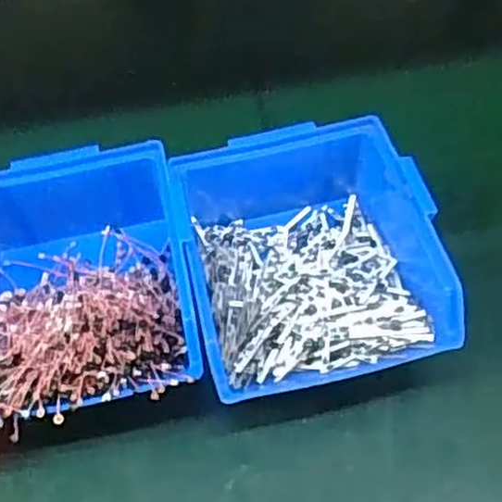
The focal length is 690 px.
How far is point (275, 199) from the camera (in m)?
0.339
